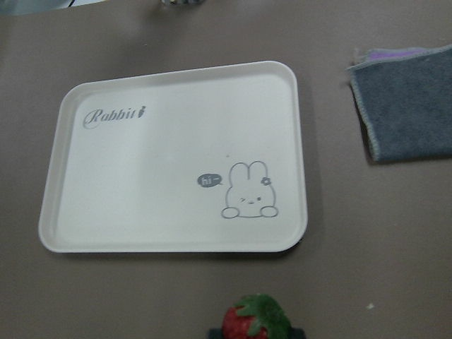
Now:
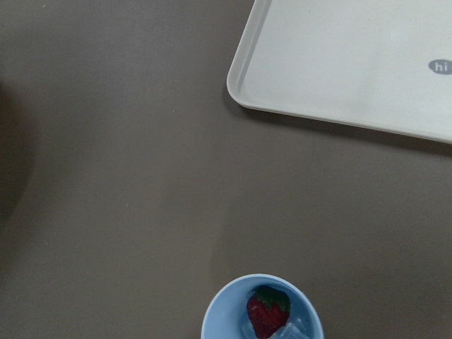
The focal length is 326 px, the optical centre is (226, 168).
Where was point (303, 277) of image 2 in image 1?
out of view
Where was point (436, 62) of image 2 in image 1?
[202, 177]
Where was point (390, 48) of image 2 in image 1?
[168, 170]
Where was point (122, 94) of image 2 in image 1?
out of view
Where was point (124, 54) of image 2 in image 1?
out of view
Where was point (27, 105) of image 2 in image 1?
out of view
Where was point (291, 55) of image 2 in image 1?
[93, 191]
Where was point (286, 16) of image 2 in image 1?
[84, 154]
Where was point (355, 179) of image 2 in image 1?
[157, 298]
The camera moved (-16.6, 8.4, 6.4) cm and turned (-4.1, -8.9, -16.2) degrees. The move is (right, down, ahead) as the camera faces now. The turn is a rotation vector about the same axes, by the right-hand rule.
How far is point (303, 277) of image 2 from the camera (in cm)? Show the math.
Same point in image 1: out of view, so can't triangulate
Estimated depth ≈ 28.0 cm
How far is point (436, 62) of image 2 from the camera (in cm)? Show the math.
Same point in image 1: (202, 177)
Lens distortion: small
Corrected for the turn = (202, 177) rotated by (4.1, 8.9, 16.2) degrees = (254, 154)
Disparity in x = 254 - 436 = -182 px
Pixels from centre = 254 - 226 = 28 px
Depth = (focal length * move right - pixels from centre * move ahead) / disparity = (326 * (-16.6) - 28 * 6.4) / (-182) = (-5411.6 - 179.2) / (-182) = -5590.8 / (-182) = 30.7 cm
